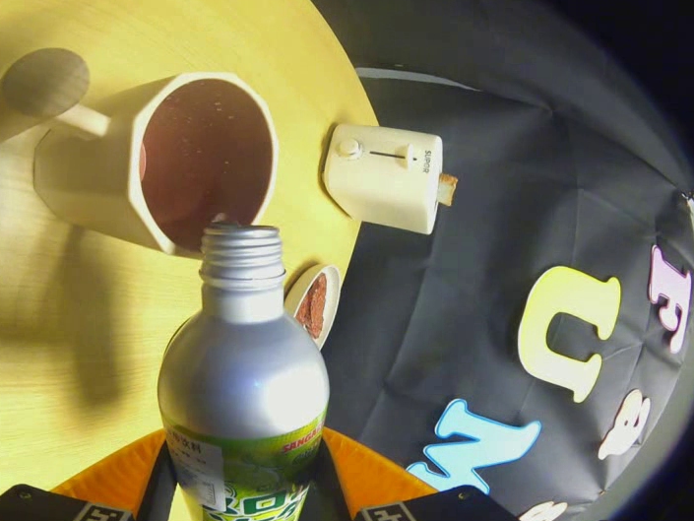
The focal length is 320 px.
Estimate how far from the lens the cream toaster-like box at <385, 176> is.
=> I'd say 42.6 cm.
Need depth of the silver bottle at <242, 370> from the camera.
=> It's 8.4 cm away.
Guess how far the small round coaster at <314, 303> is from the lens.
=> Roughly 50.8 cm from the viewpoint.
